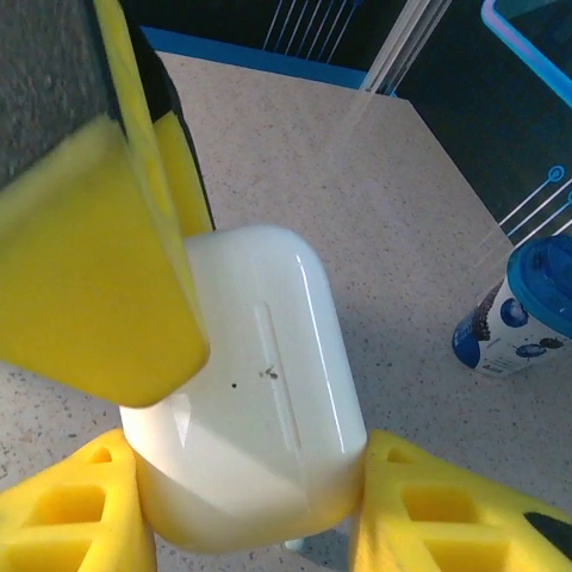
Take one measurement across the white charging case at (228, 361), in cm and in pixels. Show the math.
True size ≈ 5.6 cm
Opposite edges: (199, 236), (271, 543)
Size in the image = sqrt((271 - 199)^2 + (543 - 236)^2) = 315 px
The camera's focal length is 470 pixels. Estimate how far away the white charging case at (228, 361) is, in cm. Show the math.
Distance = focal length * true size / size in the image = 470 * 5.6 / 315 = 8.4 cm
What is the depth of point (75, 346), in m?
0.07
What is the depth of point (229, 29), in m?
0.64
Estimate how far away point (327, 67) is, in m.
0.72
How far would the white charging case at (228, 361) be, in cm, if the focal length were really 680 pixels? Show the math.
Distance = focal length * true size / size in the image = 680 * 5.6 / 315 = 12.1 cm
